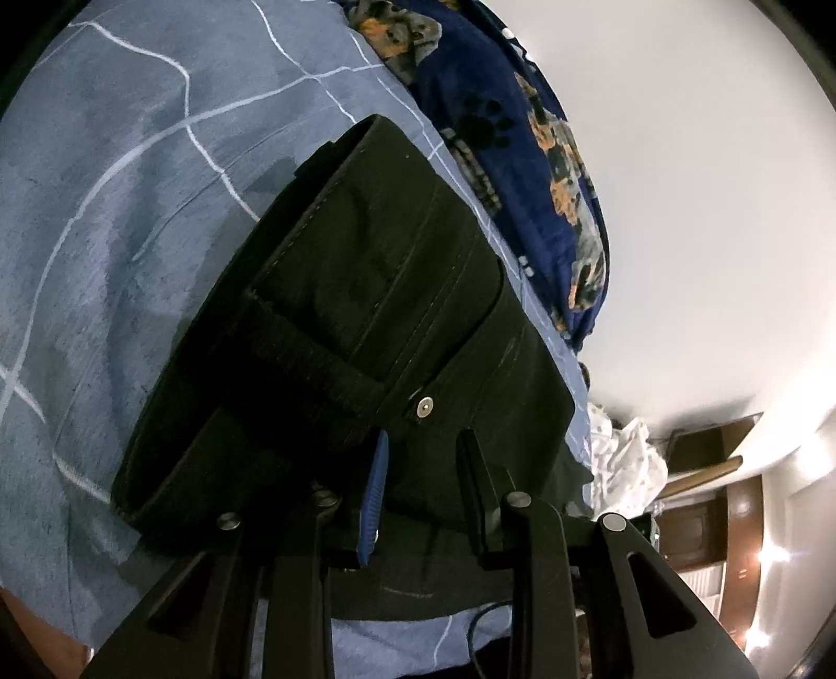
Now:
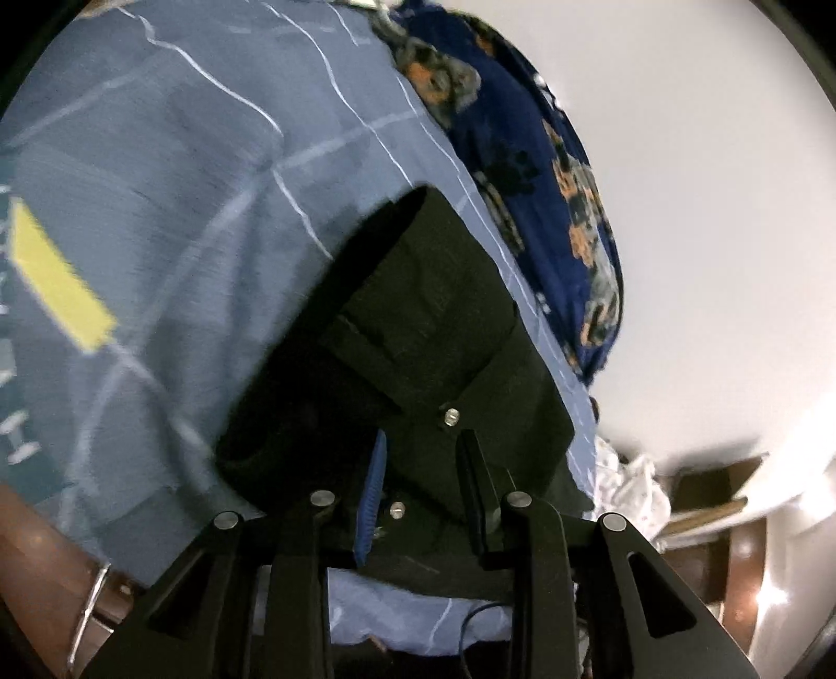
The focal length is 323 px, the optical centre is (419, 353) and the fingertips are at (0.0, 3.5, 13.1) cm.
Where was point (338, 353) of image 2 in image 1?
[261, 341]
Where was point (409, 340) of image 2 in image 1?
[357, 314]
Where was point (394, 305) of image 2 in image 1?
[337, 270]
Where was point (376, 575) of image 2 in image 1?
[358, 613]
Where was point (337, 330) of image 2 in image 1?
[255, 309]
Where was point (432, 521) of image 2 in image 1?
[422, 529]
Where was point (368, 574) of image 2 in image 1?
[347, 615]
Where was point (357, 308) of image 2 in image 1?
[282, 276]
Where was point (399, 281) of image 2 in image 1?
[339, 235]
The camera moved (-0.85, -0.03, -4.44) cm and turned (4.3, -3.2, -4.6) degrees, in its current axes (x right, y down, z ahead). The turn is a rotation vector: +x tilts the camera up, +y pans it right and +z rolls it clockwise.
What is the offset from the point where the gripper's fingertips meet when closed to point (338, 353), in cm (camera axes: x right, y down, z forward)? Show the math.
Same point in image 1: (261, 341)
Lens distortion: too large to triangulate
Depth ~ 12.5 cm
Right of the camera = (x - centre x) * depth / focal length = (338 - 419) * 12.5 / 323 = -3.1 cm
Down from the camera = (y - centre y) * depth / focal length = (353 - 353) * 12.5 / 323 = 0.0 cm
Offset = (right, down, depth) - fingertips = (-3.1, 0.0, 12.5) - (0.0, 3.5, 13.1) = (-3.1, -3.5, -0.6) cm
Would the fingertips close on that exact spot? no
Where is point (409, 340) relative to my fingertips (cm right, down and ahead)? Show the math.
Same point in image 1: (357, 314)
Lens distortion: small
Without the rotation = (357, 314) rotated by (-4.3, 3.2, 4.6) degrees = (378, 335)
Parallax in x = 378 - 409 = -31 px
Pixels from centre = 378 - 419 = -41 px
Depth = (focal length * move right - pixels from centre * move ahead) / parallax = (323 * (-0.85) - (-41) * (-4.44)) / (-31) = (-274.55 - 182.04) / (-31) = -456.59 / (-31) = 14.7 cm
Right of the camera = (x - centre x) * depth / focal length = (409 - 419) * 14.7 / 323 = -0.5 cm
Down from the camera = (y - centre y) * depth / focal length = (340 - 353) * 14.7 / 323 = -0.6 cm
Offset = (right, down, depth) - fingertips = (-0.5, -0.6, 14.7) - (0.0, 3.5, 13.1) = (-0.5, -4.1, 1.6) cm
Would the fingertips close on that exact spot? no
